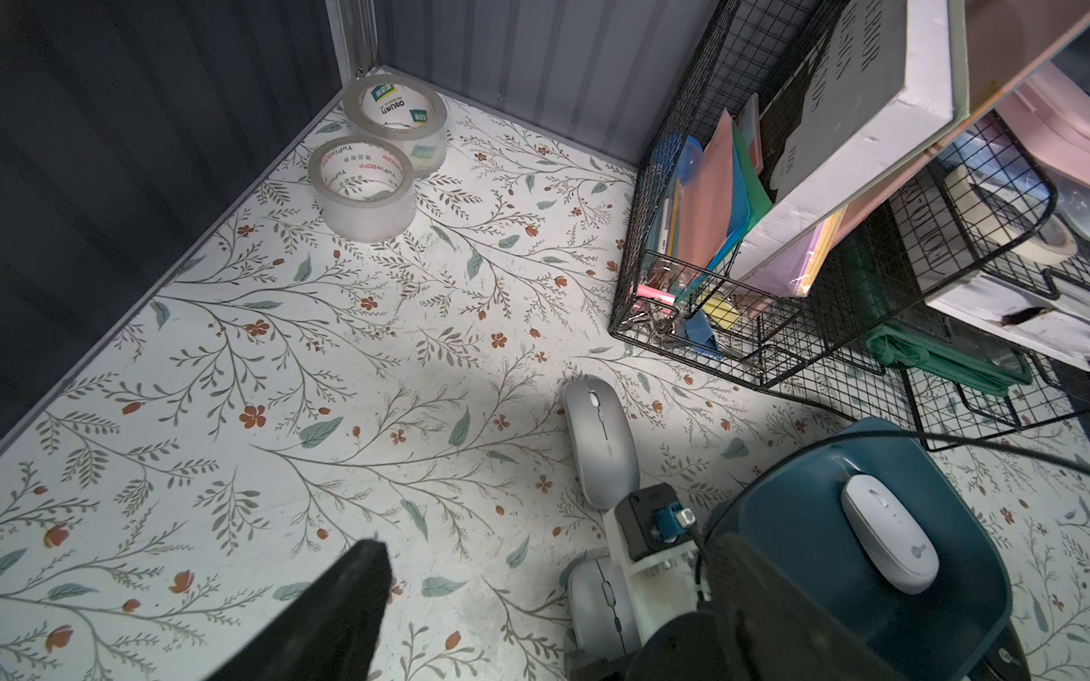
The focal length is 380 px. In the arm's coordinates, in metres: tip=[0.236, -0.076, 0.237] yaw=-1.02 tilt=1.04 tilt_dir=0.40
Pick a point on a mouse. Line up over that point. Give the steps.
Mouse: pixel (603, 445)
Spot straight below the gripper: (468, 577)
Offset right in the image ≈ 0.104 m
Offset up in the image ≈ 0.093 m
Image right, in the arm's axes = (cos(yaw), sin(yaw)) = (cos(-1.02), sin(-1.02)) = (0.523, -0.852)
Image up, in the arm's axes = (-sin(yaw), cos(yaw)) = (0.852, 0.523)
Move = offset right * image right + offset up * image up = 0.104 * (0.523, -0.852) + 0.093 * (0.852, 0.523) = (0.134, -0.040) m
Target = tip + move = (0.236, -0.076) + (0.134, -0.040) = (0.370, -0.116) m
Length of the move = sqrt(0.134^2 + (-0.040)^2) = 0.140 m
Lined up before the move (within 0.02 m)? 0.140 >= 0.02, so no
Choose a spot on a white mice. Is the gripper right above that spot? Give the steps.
White mice: pixel (891, 535)
Spot straight below the gripper: (468, 577)
Offset right in the image ≈ 0.382 m
Offset up in the image ≈ 0.033 m
Image right, in the arm's axes = (cos(yaw), sin(yaw)) = (cos(-1.02), sin(-1.02)) = (0.523, -0.852)
Image up, in the arm's axes = (-sin(yaw), cos(yaw)) = (0.852, 0.523)
Move = offset right * image right + offset up * image up = 0.382 * (0.523, -0.852) + 0.033 * (0.852, 0.523) = (0.228, -0.308) m
Target = tip + move = (0.236, -0.076) + (0.228, -0.308) = (0.464, -0.384) m
Length of the move = sqrt(0.228^2 + (-0.308)^2) = 0.383 m
Lined up (within 0.02 m)? 0.383 >= 0.02, so no
